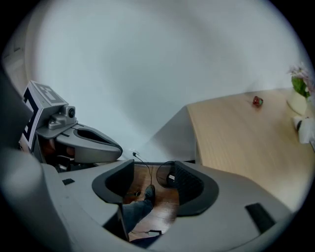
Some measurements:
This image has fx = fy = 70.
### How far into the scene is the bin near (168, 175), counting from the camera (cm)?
Roughly 72.6 cm.

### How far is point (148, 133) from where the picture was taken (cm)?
It's 50.3 cm away.

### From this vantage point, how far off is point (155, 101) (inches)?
Maybe 13.5 in.

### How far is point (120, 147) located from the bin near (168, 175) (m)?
Around 0.833 m.

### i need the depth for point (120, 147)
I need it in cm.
11.6 cm or so.

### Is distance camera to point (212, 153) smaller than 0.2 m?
yep

